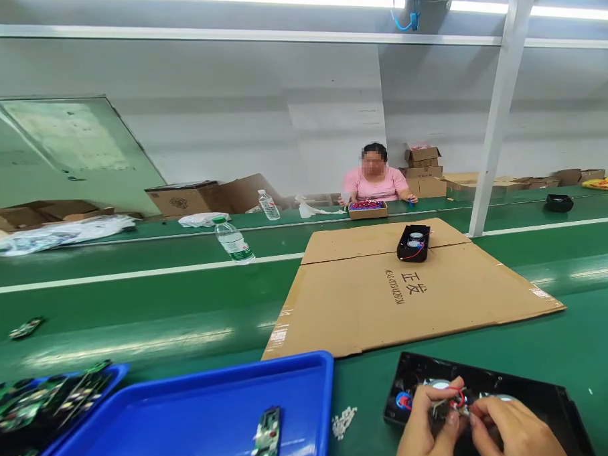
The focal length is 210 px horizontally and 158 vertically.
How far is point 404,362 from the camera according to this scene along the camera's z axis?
0.29 metres

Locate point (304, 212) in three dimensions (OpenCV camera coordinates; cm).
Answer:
(1.1, -11.9, 133.3)

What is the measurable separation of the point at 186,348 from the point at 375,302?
1.352 feet

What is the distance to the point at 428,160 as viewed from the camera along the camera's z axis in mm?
2569

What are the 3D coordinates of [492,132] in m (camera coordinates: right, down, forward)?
(0.532, -0.387, 0.472)

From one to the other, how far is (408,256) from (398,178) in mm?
1124

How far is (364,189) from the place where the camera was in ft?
4.89

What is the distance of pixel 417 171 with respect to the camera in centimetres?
249.1

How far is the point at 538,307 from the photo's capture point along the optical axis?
0.30 meters

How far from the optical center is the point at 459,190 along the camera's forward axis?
42.84 inches

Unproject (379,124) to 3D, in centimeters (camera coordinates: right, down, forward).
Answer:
(76.5, -150.3, 218.2)

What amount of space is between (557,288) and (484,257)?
8.13 inches

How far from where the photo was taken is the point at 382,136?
7.330 feet

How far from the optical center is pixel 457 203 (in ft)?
3.79

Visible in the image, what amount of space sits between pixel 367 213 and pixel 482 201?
0.57 meters

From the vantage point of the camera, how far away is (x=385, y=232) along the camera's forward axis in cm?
83.9
